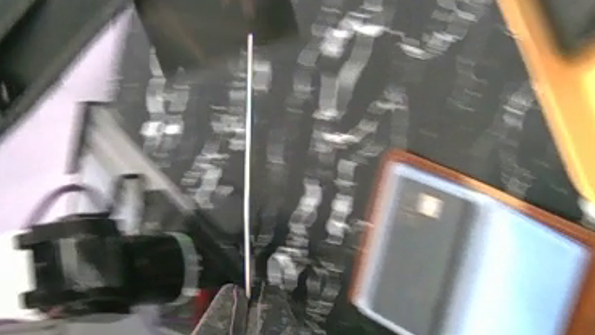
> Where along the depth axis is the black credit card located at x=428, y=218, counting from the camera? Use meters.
0.392 m
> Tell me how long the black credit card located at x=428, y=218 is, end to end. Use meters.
0.085 m
